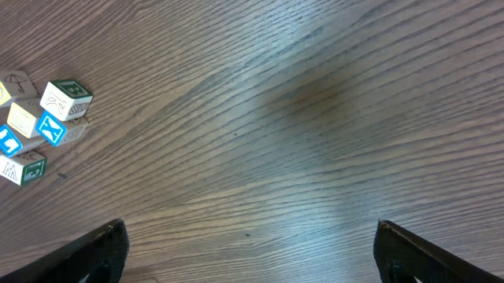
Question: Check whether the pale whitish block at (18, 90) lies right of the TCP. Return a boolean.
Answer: false

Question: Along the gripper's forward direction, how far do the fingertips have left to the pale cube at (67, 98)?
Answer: about 6.8 inches

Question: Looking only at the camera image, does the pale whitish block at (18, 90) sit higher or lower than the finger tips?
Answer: higher

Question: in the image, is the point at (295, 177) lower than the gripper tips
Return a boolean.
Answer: false

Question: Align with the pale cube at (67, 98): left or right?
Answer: left

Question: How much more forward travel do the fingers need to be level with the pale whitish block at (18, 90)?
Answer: about 7.7 inches

